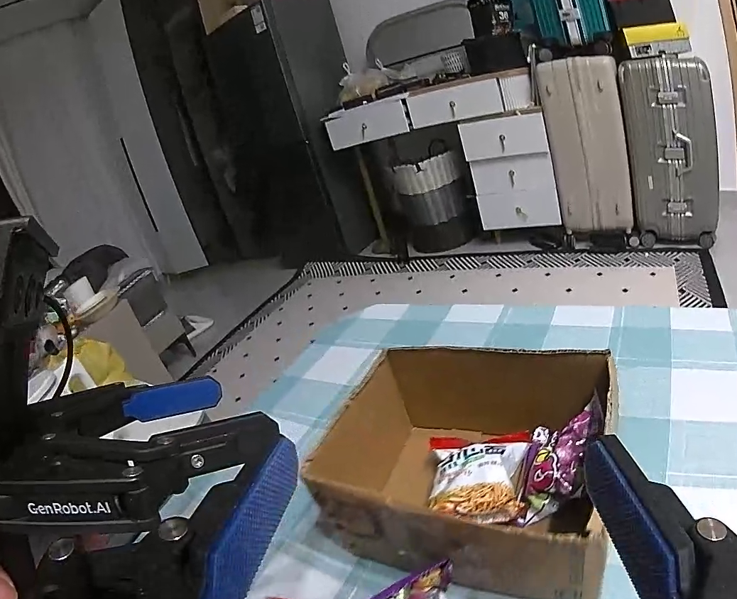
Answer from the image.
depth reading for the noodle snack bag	0.3 metres
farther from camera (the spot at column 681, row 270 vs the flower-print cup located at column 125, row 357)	not found
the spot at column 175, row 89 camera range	2.5 metres
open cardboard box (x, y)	column 464, row 541
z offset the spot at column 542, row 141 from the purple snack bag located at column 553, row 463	1.3 metres
